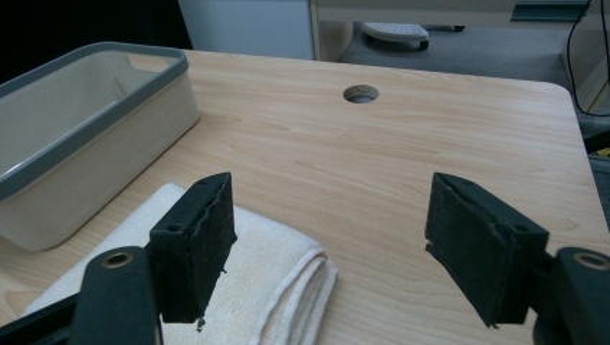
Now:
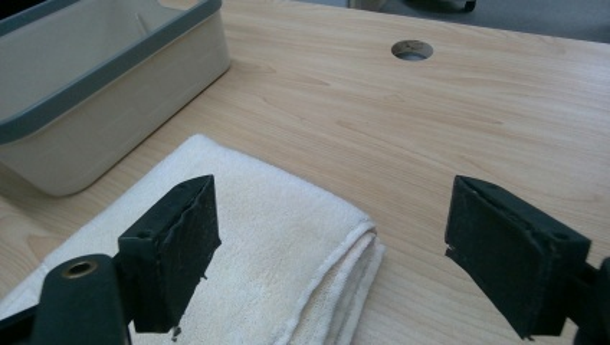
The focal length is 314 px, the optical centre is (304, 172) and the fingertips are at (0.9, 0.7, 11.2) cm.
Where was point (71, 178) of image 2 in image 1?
[50, 233]
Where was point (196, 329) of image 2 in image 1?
out of view
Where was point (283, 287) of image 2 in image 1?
[246, 311]
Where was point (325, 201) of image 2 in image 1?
[280, 233]
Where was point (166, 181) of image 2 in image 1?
[140, 226]
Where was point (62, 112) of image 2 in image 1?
[44, 172]
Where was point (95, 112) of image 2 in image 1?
[74, 170]
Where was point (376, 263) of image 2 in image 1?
[329, 284]
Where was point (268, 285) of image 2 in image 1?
[233, 311]
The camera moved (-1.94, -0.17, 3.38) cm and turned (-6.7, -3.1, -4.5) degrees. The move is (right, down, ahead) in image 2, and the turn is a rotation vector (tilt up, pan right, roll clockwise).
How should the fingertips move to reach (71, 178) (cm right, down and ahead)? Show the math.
Same point in image 1: (50, 233)
Lens distortion: small
Without the rotation = (50, 233) rotated by (6.7, 3.1, 4.5) degrees = (77, 176)
Shift in x = 77 - 71 = 6 px, too small to triangulate
Estimated depth ≈ 26.6 cm
Right of the camera ≈ -20.0 cm
Down from the camera ≈ 0.6 cm
Offset = (right, down, depth) - fingertips = (-20.0, 0.6, 26.6) - (0.9, 0.7, 11.2) = (-20.9, -0.1, 15.4) cm
Is that point where the fingertips would close? no
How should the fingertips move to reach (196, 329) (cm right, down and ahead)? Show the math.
Same point in image 1: out of view, so can't triangulate
Estimated depth ≈ 16.0 cm
Right of the camera = (x - centre x) · depth / focal length = (196 - 304) · 16.0 / 314 = -5.5 cm
Down from the camera = (y - centre y) · depth / focal length = (329 - 172) · 16.0 / 314 = 8.0 cm
Offset = (right, down, depth) - fingertips = (-5.5, 8.0, 16.0) - (0.9, 0.7, 11.2) = (-6.4, 7.3, 4.8) cm
Is that point where the fingertips would close? no
